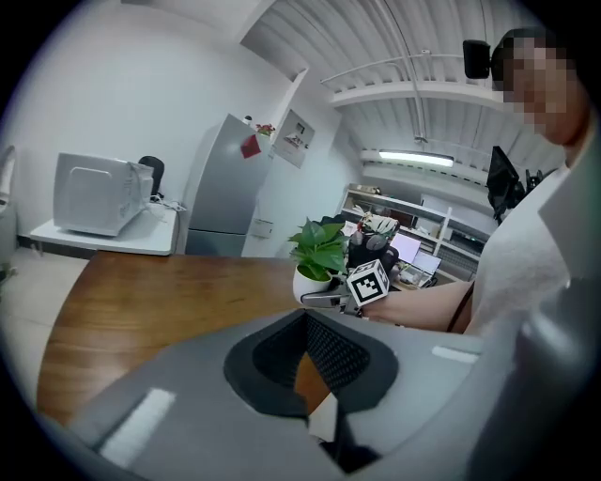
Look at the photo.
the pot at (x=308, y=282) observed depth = 1 ft.
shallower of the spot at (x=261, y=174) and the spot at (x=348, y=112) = The spot at (x=261, y=174).
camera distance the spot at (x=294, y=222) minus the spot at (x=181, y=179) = 3 ft.
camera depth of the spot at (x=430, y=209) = 6 ft.
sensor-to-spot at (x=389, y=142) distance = 7 ft.
